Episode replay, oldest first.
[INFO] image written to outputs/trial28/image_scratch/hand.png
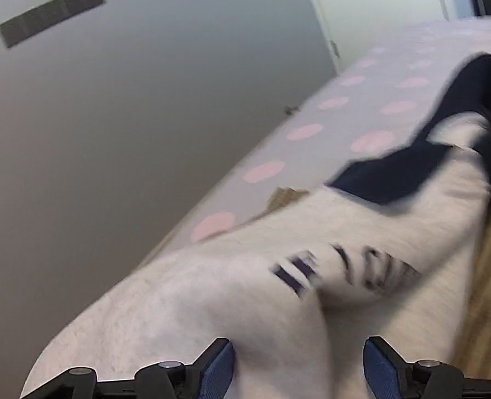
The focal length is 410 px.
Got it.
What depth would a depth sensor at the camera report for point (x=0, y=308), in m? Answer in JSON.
{"answer_m": 1.10}
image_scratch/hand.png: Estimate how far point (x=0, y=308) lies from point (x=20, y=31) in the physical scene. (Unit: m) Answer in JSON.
{"answer_m": 0.87}
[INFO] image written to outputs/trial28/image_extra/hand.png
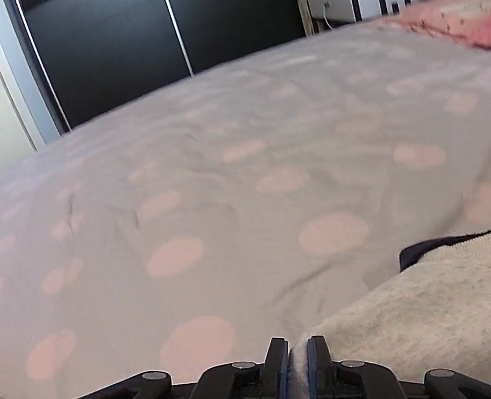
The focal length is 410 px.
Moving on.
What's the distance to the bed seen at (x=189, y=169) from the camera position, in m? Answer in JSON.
{"answer_m": 0.68}
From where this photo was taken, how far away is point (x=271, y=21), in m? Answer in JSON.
{"answer_m": 2.13}
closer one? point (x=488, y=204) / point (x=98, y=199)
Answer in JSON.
{"answer": "point (x=488, y=204)"}
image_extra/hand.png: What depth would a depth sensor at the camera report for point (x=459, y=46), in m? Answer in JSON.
{"answer_m": 0.88}
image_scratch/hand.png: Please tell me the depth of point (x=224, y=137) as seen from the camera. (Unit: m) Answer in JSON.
{"answer_m": 1.81}
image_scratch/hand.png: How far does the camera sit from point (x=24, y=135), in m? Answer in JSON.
{"answer_m": 1.15}
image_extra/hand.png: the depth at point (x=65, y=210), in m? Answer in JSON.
{"answer_m": 0.72}
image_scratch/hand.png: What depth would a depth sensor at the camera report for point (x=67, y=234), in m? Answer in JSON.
{"answer_m": 1.28}
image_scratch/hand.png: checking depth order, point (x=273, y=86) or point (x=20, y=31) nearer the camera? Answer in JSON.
{"answer": "point (x=20, y=31)"}
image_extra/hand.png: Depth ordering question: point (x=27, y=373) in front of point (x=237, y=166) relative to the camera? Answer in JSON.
{"answer": true}
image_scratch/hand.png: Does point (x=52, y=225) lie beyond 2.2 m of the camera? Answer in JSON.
{"answer": false}
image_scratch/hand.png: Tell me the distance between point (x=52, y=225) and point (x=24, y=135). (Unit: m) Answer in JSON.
{"answer_m": 0.30}
